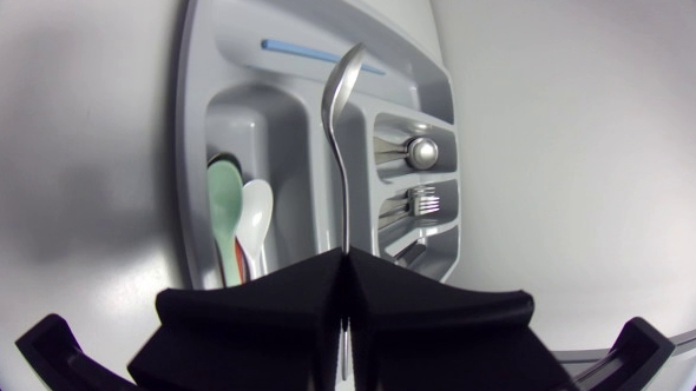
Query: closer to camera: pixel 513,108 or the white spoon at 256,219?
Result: The white spoon at 256,219.
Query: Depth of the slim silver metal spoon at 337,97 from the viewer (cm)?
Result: 9.8 cm.
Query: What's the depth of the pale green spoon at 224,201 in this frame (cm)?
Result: 12.7 cm.
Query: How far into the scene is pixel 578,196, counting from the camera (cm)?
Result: 44.6 cm.
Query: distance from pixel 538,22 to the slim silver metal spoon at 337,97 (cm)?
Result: 65.0 cm.
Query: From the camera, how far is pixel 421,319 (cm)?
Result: 3.6 cm.
